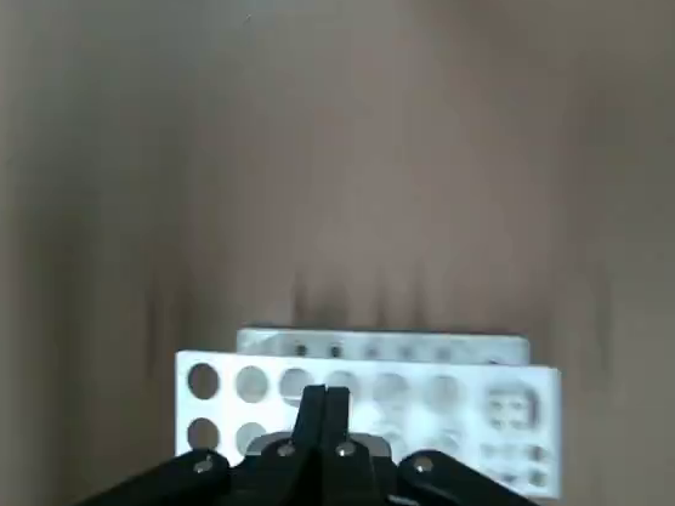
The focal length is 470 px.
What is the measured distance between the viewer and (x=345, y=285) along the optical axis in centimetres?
36.2

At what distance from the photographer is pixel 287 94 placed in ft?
1.235

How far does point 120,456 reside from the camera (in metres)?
0.404

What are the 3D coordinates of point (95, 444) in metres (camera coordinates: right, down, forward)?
(-0.206, 0.164, 0.409)

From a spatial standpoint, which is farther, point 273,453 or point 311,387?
point 311,387

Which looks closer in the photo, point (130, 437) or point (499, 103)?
point (499, 103)

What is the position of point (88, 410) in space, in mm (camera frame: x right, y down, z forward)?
(-214, 136, 412)

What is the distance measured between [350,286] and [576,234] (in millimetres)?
167

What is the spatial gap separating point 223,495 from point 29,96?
1.538ft

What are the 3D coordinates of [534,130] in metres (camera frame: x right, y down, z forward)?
(0.142, -0.089, 0.331)

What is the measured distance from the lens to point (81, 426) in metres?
0.413

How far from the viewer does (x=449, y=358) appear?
333 mm

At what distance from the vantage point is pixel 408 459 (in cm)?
10.7

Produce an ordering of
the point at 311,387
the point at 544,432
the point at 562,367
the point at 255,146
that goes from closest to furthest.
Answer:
the point at 311,387
the point at 544,432
the point at 562,367
the point at 255,146

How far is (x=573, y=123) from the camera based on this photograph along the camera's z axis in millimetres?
325

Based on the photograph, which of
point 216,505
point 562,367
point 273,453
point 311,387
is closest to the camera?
point 216,505

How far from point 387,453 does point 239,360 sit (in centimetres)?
13.4

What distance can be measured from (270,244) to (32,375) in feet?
0.821

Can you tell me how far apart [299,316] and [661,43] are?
325 mm

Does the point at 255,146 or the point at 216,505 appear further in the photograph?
the point at 255,146

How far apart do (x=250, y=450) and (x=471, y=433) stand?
0.117m

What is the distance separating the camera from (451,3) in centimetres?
34.7

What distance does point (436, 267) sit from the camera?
1.137 ft
